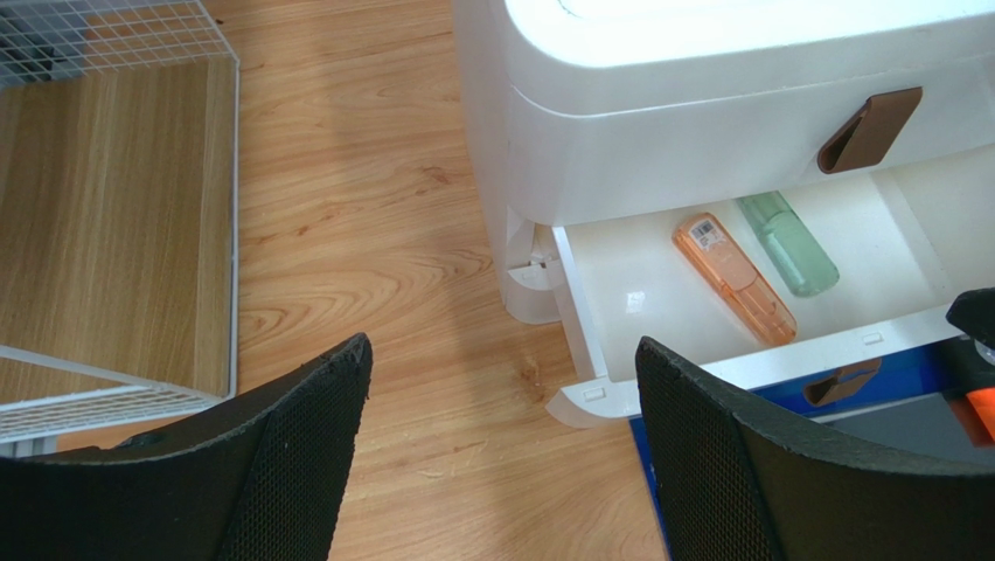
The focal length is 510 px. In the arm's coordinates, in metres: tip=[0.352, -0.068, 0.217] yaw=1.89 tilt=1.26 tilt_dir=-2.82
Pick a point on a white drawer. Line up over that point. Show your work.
White drawer: pixel (899, 221)
Going straight down, the gripper lands at: (505, 427)
Offset right in the picture ≈ 0.238 m
Offset up in the picture ≈ 0.113 m
Picture right, in the arm's axes = (cos(yaw), sin(yaw)) = (cos(1.89), sin(1.89)) = (-0.314, 0.949)
Picture up, in the arm's axes = (-sin(yaw), cos(yaw)) = (-0.949, -0.314)
Move = offset right × picture right + offset up × picture up = 0.238 × (-0.314, 0.949) + 0.113 × (-0.949, -0.314) = (-0.182, 0.190) m
Goal = tip + move = (0.352, -0.068) + (-0.182, 0.190) = (0.170, 0.122) m
Length of the move = √((-0.182)² + 0.190²) = 0.263 m
Lined up to begin with (within 0.02 m)? 0.263 ≥ 0.02, so no
